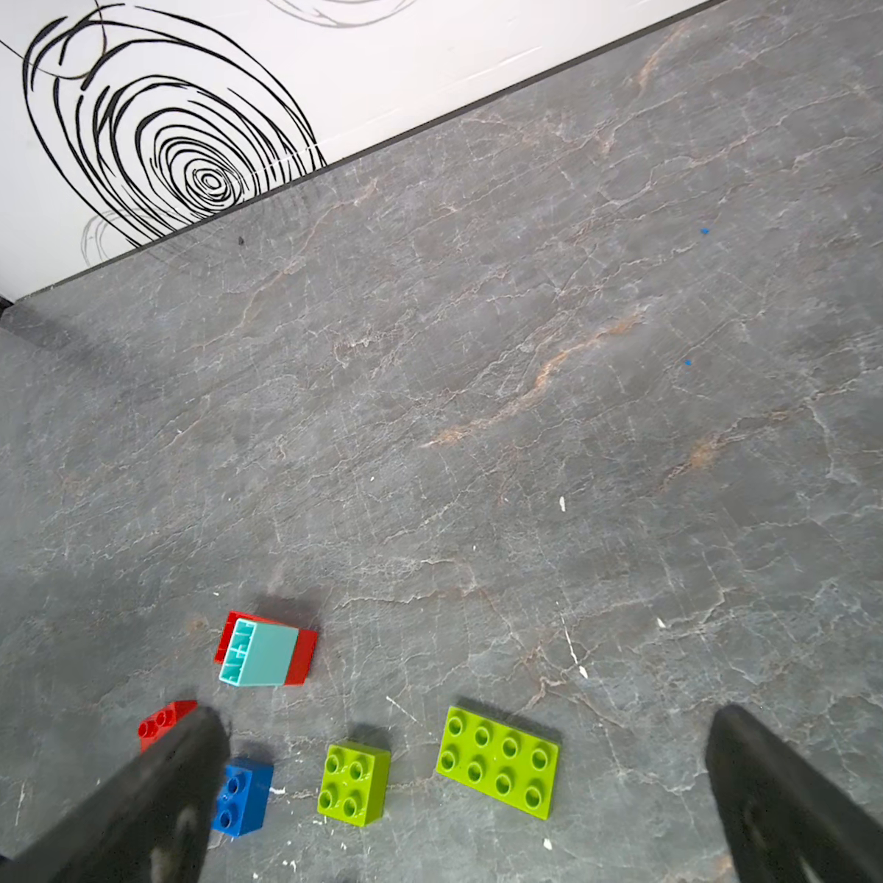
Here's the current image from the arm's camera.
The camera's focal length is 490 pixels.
1. What's the minimum gripper opening that fits around the small lime brick at (358, 764)?
(A) 2 cm
(B) 4 cm
B
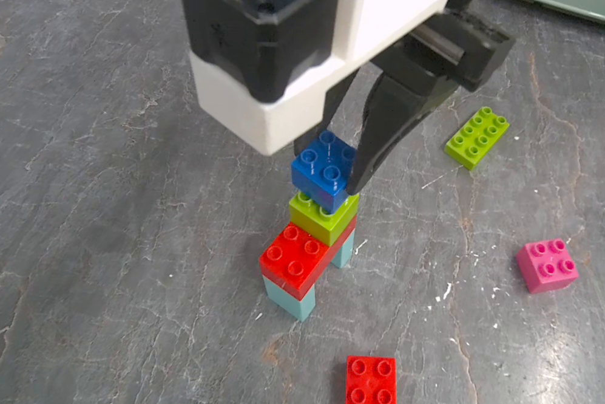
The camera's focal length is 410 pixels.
2. What's the minimum gripper opening that fits around the blue brick at (321, 169)?
(A) 3 cm
(B) 7 cm
A
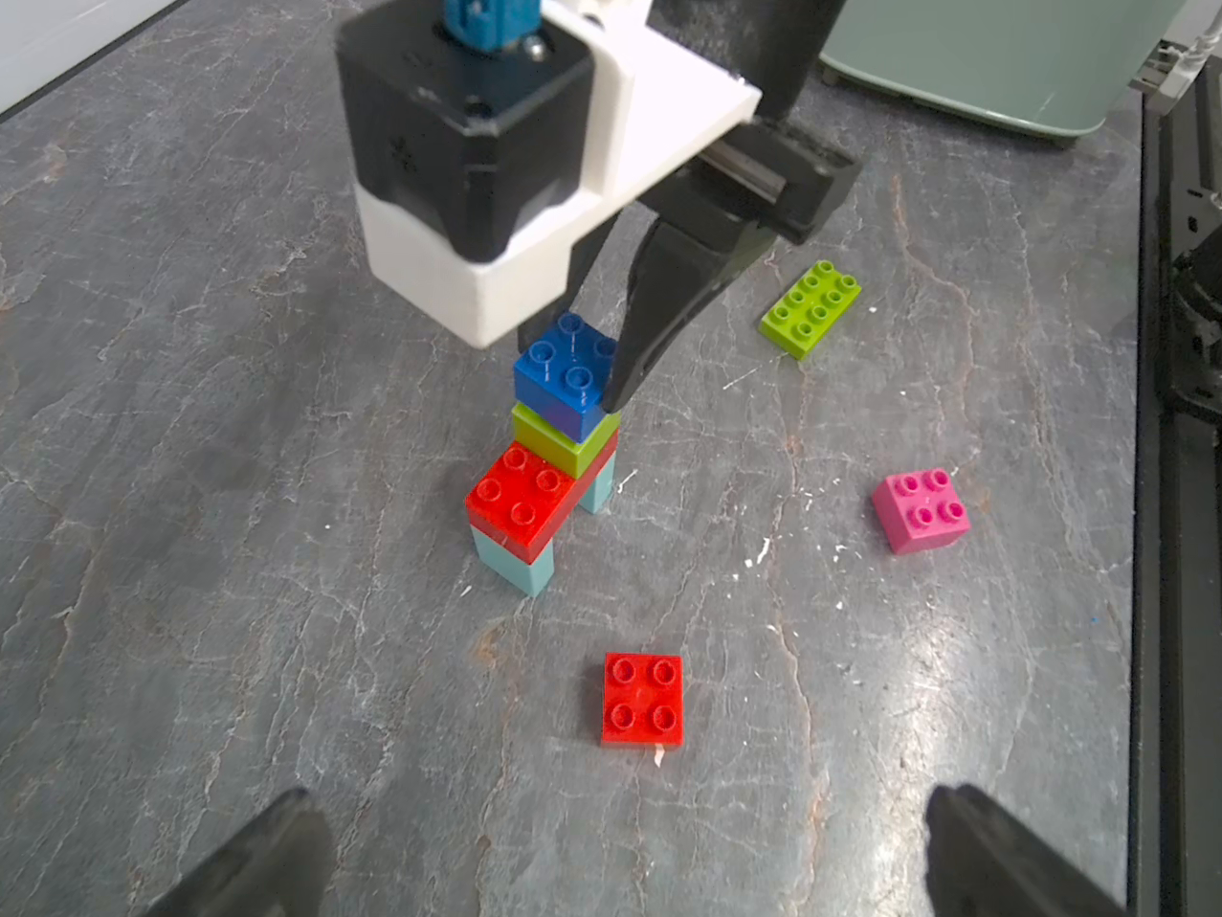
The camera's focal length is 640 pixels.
3. What's the minimum gripper opening that fits around the pink brick at (922, 513)? Roughly is fine.
4 cm.
